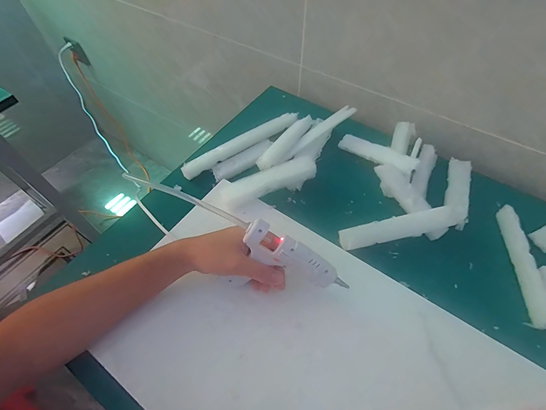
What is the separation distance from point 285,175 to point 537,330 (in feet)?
1.286

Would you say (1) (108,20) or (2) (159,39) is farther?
(2) (159,39)

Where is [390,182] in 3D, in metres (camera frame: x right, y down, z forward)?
(0.186, -0.036, 0.467)

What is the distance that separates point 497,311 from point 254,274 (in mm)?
330

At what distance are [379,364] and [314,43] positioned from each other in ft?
1.860

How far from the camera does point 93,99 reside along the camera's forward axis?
4.533 feet

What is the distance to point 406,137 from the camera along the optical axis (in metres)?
0.542

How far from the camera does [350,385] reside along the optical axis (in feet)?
1.101

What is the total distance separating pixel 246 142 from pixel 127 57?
3.550 ft

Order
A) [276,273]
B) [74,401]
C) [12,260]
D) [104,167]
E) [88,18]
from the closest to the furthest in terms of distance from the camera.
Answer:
[276,273], [74,401], [88,18], [12,260], [104,167]

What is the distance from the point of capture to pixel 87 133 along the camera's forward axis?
1.603 metres

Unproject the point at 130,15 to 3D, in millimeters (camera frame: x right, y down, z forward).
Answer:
(-539, -713, 1113)

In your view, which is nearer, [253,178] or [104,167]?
[253,178]

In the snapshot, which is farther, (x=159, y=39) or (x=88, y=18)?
(x=159, y=39)

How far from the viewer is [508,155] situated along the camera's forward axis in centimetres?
50.9

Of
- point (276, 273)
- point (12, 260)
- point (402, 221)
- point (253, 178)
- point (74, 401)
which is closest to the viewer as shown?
point (276, 273)

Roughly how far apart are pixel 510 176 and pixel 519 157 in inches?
1.48

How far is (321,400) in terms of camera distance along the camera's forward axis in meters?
0.333

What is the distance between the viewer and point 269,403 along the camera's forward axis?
335mm

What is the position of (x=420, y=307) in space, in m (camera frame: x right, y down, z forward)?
(0.194, 0.134, 0.387)

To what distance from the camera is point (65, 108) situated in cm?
145.2

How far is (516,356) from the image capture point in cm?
32.8

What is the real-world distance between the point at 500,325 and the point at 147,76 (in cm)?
157.4
